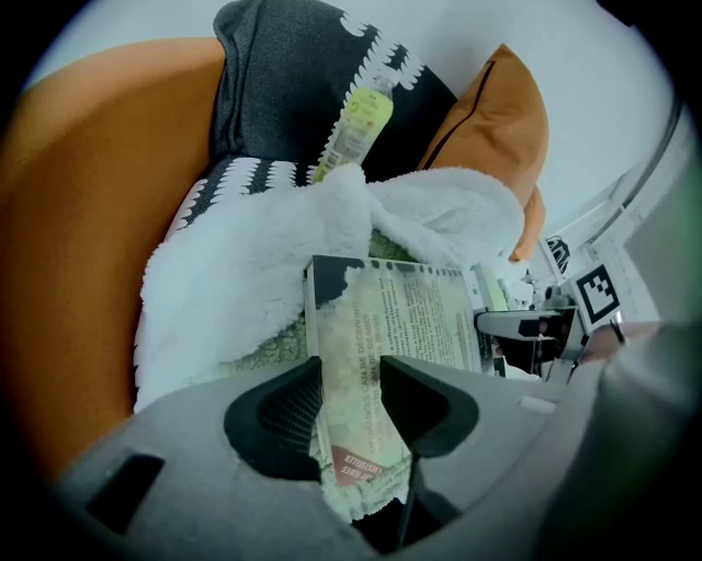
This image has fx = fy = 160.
[request] Depth-wise, which is further back, the spot at (207,357) or the spot at (436,299)?
[reply] the spot at (436,299)
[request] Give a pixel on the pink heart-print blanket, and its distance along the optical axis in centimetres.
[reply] not in view
[request] Which is nearer in depth, the white fleece blanket located at (252,286) or the spot at (233,167)?
[reply] the white fleece blanket located at (252,286)
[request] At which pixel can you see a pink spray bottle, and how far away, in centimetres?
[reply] not in frame
